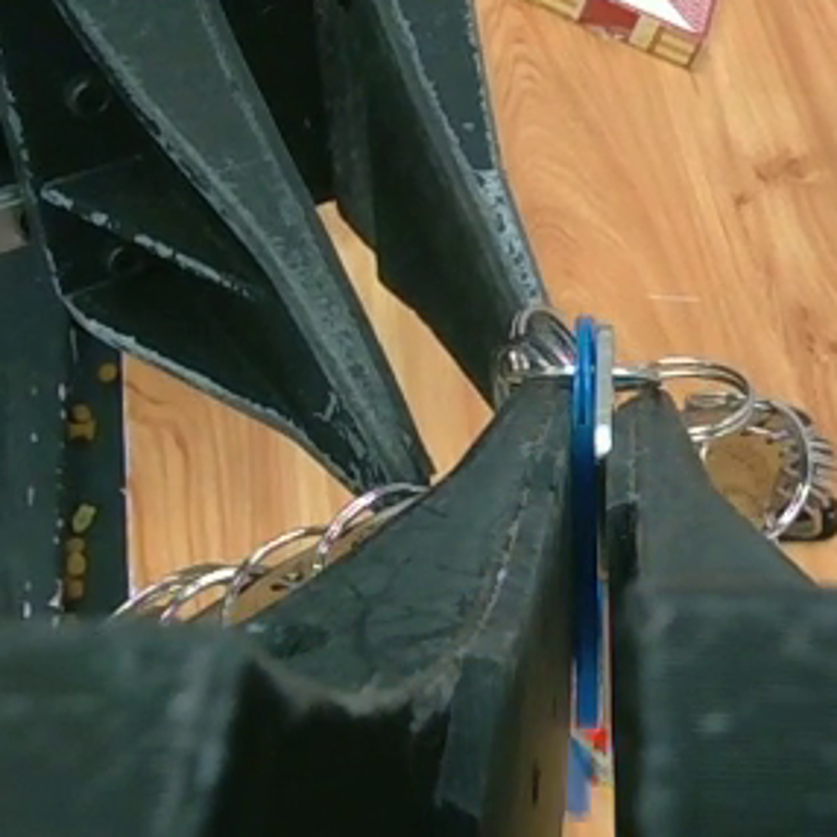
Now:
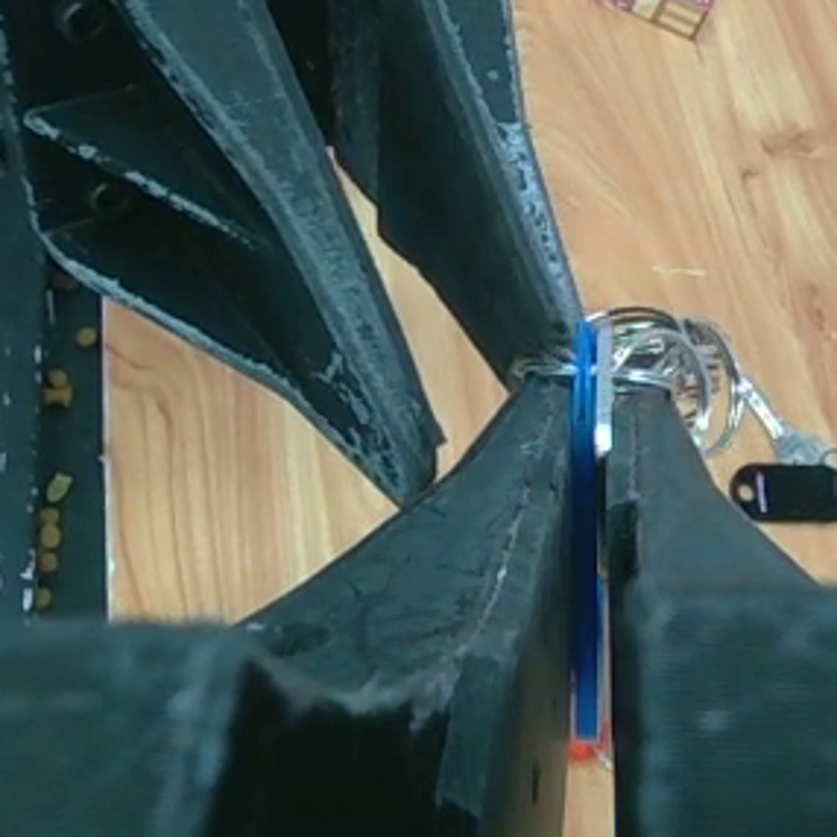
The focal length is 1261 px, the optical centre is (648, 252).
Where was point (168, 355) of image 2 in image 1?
[183, 395]
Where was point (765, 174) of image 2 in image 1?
[758, 200]
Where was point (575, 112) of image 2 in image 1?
[573, 145]
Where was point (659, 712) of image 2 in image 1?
on the gripper
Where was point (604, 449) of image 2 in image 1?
on the gripper
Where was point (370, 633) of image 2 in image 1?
on the gripper
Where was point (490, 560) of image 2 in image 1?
on the gripper
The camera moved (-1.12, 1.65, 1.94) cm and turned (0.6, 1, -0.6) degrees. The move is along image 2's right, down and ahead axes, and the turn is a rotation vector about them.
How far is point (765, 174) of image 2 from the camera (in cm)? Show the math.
In image 1: (758, 200)
Lens distortion: small
With the camera's turn undone = (758, 200) rotated by (-0.6, -1, 0.6) degrees = (736, 214)
Shift in y = 214 - 174 = 40 px
Pixels from centre = 214 - 252 = -38 px
Depth = (focal length * move down - pixels from centre * move ahead) / shift = (1261 * 1.65 - (-38) * 1.94) / 40 = (2080.65 - (-73.72)) / 40 = 2154.37 / 40 = 53.9 cm
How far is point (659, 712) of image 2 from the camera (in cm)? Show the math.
In image 1: it moves with the camera, so can't triangulate
Estimated depth ~ 3.3 cm
